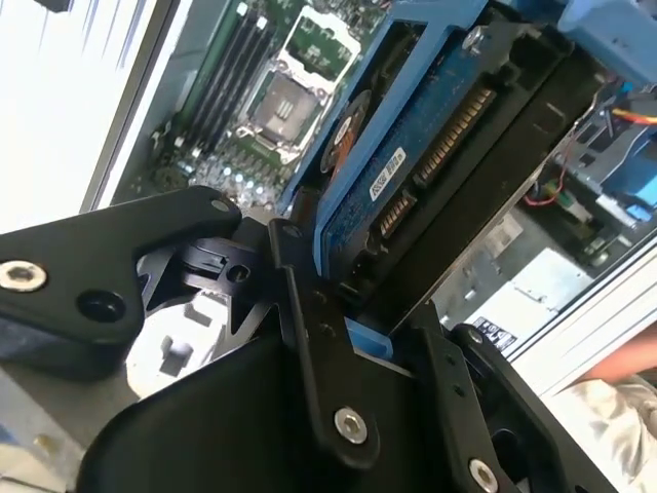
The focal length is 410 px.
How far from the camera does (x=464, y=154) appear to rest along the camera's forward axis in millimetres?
90

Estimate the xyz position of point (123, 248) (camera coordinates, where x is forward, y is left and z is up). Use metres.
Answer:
(0.079, 0.039, -0.001)

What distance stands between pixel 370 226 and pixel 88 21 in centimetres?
46.5

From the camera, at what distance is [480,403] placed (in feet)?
0.347

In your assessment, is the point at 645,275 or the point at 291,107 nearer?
the point at 645,275

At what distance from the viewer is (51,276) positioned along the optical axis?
0.066 m

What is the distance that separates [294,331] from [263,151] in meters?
0.403

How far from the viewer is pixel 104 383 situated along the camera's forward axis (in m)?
0.065

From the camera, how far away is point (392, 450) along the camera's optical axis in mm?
74

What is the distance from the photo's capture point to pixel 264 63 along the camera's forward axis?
16.28 inches

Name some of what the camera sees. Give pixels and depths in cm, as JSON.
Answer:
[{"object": "disk", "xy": [411, 154], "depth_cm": 10.0}]

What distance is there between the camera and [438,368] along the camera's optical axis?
92mm

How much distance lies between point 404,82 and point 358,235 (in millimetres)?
45

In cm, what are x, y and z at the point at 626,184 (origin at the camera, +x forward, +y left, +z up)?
(34.1, -25.5, 5.1)

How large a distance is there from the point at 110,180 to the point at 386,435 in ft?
1.056

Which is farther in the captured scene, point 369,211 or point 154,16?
point 154,16

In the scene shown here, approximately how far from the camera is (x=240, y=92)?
42.8cm

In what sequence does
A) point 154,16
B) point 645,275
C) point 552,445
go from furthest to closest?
point 645,275
point 154,16
point 552,445
